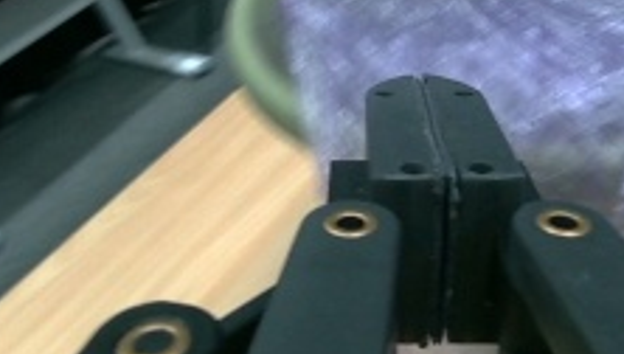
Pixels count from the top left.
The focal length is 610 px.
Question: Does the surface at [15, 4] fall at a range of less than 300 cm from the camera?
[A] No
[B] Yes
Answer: B

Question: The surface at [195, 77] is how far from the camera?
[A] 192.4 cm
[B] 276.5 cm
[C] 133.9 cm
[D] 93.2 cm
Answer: A

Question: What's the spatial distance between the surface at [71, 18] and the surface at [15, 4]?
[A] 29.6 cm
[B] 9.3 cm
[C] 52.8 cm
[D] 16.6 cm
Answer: A

